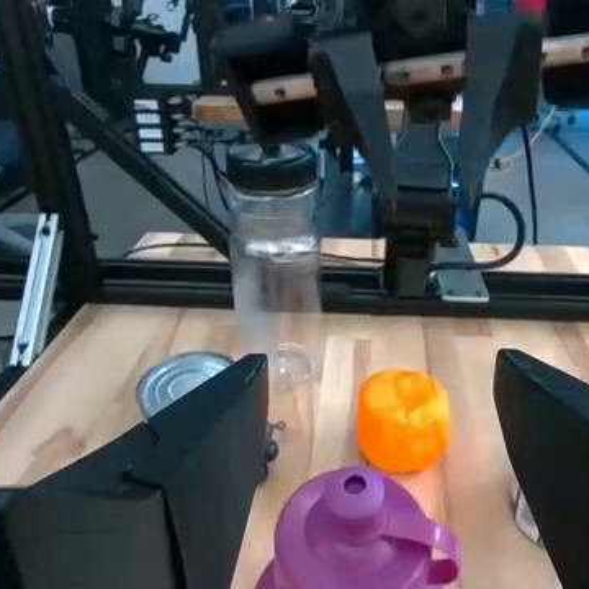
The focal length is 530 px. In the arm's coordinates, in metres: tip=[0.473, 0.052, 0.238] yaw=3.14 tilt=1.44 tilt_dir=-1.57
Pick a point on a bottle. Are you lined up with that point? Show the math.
Bottle: at (357, 537)
Where the gripper would land if lowered straight down: (390, 574)
Error right in the image ~ -0.008 m
Error up in the image ~ 0.007 m
Image right, in the arm's axes = (cos(yaw), sin(yaw)) = (cos(3.14), sin(3.14)) = (-1.000, 0.002)
Image up, in the arm's axes = (-sin(yaw), cos(yaw)) = (-0.002, -1.000)
Move = error right * image right + error up * image up = -0.008 * (-1.000, 0.002) + 0.007 * (-0.002, -1.000) = (0.008, -0.007) m
New position = tip + move = (0.473, 0.052) + (0.008, -0.007) = (0.481, 0.045) m
Distance to move = sqrt(0.008**2 + (-0.007)**2) = 0.011 m
Lined up (within 0.02 m)? 0.011 < 0.02, so yes
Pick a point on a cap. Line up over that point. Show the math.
Cap: at (267, 170)
Where the gripper would land if lowered straight down: (390, 574)
Error right in the image ~ -0.065 m
Error up in the image ~ 0.283 m
Image right, in the arm's axes = (cos(yaw), sin(yaw)) = (cos(3.14), sin(3.14)) = (-1.000, 0.002)
Image up, in the arm's axes = (-sin(yaw), cos(yaw)) = (-0.002, -1.000)
Move = error right * image right + error up * image up = -0.065 * (-1.000, 0.002) + 0.283 * (-0.002, -1.000) = (0.064, -0.283) m
New position = tip + move = (0.473, 0.052) + (0.064, -0.283) = (0.537, -0.231) m
Distance to move = sqrt(0.064**2 + (-0.283)**2) = 0.290 m
Lined up before the move (within 0.02 m)? 0.290 >= 0.02, so no
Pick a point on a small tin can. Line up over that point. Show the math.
Small tin can: at (187, 368)
Where the gripper would land if lowered straight down: (390, 574)
Error right in the image ~ -0.146 m
Error up in the image ~ 0.271 m
Image right, in the arm's axes = (cos(yaw), sin(yaw)) = (cos(3.14), sin(3.14)) = (-1.000, 0.002)
Image up, in the arm's axes = (-sin(yaw), cos(yaw)) = (-0.002, -1.000)
Move = error right * image right + error up * image up = -0.146 * (-1.000, 0.002) + 0.271 * (-0.002, -1.000) = (0.145, -0.271) m
New position = tip + move = (0.473, 0.052) + (0.145, -0.271) = (0.618, -0.219) m
Distance to move = sqrt(0.145**2 + (-0.271)**2) = 0.307 m
Lined up before the move (within 0.02 m)? 0.307 >= 0.02, so no
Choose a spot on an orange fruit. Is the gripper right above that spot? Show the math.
Orange fruit: at (404, 409)
Where the gripper would land if lowered straight down: (390, 574)
Error right in the image ~ 0.027 m
Error up in the image ~ 0.204 m
Image right, in the arm's axes = (cos(yaw), sin(yaw)) = (cos(3.14), sin(3.14)) = (-1.000, 0.002)
Image up, in the arm's axes = (-sin(yaw), cos(yaw)) = (-0.002, -1.000)
Move = error right * image right + error up * image up = 0.027 * (-1.000, 0.002) + 0.204 * (-0.002, -1.000) = (-0.027, -0.204) m
New position = tip + move = (0.473, 0.052) + (-0.027, -0.204) = (0.446, -0.152) m
Distance to move = sqrt((-0.027)**2 + (-0.204)**2) = 0.206 m
Lined up (within 0.02 m)? 0.206 >= 0.02, so no
